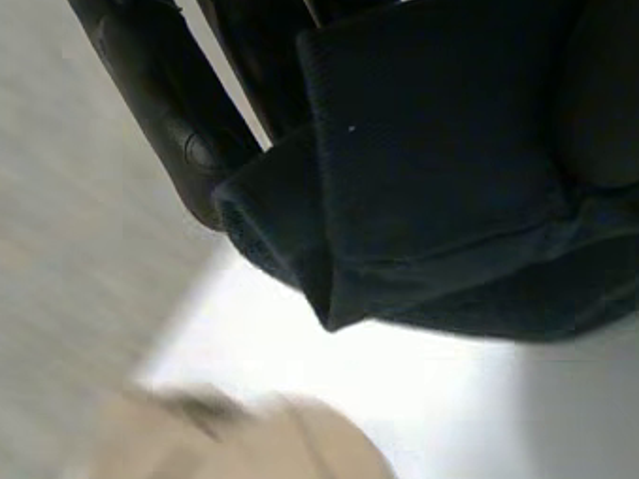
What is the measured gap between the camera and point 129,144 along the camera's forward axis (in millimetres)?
632

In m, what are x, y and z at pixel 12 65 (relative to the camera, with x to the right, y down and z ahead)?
(-0.231, -0.133, 0.595)

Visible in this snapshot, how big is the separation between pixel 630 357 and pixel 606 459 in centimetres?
3.5

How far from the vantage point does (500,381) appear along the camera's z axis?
0.924 ft

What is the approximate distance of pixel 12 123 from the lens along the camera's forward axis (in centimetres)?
60.0

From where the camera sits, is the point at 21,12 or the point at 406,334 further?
the point at 21,12

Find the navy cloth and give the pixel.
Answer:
(443,134)

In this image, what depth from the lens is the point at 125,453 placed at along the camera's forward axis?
1.510ft

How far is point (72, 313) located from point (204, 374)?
153 millimetres

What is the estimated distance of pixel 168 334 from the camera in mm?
664

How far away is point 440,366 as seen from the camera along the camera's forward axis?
1.043 ft

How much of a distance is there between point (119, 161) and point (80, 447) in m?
0.240

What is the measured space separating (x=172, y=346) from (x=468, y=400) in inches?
15.83

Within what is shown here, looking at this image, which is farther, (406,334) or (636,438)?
(406,334)

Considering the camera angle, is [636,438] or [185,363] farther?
[185,363]

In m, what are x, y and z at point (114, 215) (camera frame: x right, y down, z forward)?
(-0.166, -0.020, 0.636)

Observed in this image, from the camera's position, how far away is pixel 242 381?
48.0cm

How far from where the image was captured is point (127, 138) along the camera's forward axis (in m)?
0.631
